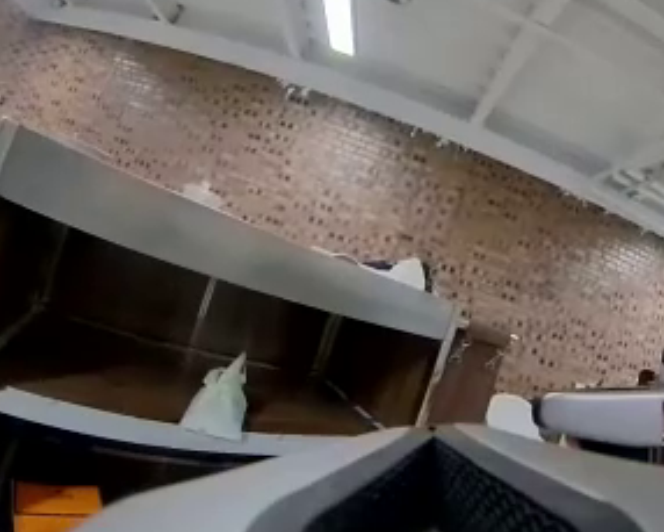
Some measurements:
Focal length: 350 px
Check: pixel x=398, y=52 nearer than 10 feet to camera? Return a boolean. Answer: true
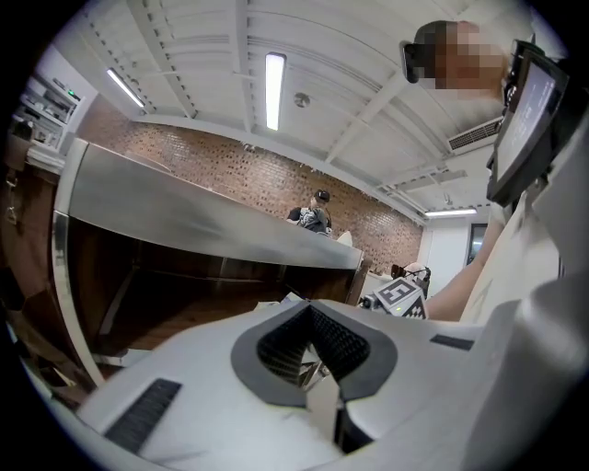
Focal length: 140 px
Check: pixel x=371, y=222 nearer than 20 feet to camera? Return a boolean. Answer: true
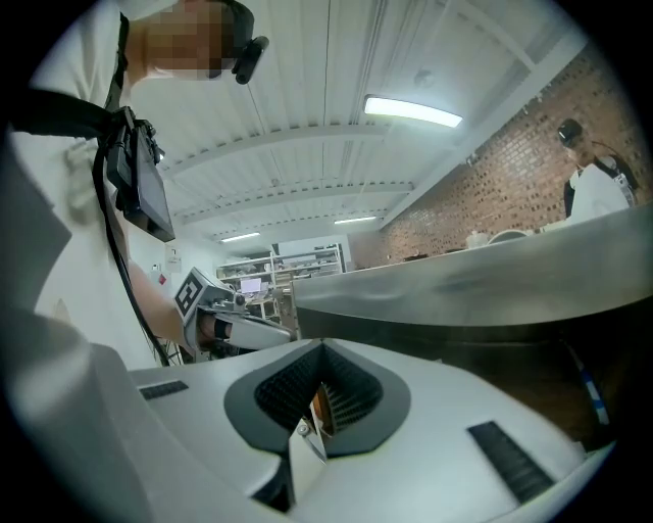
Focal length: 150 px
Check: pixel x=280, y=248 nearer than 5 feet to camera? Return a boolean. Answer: false
